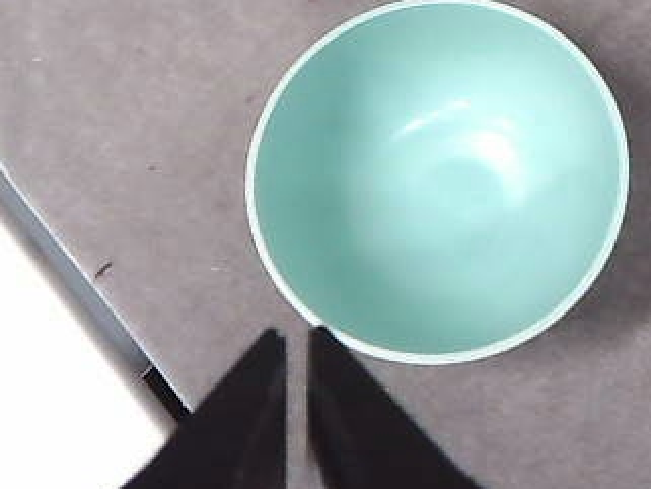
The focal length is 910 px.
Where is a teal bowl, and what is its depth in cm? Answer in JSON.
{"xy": [435, 181], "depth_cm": 33.8}
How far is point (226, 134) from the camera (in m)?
0.375
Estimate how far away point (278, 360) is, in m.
0.111
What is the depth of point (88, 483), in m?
0.342
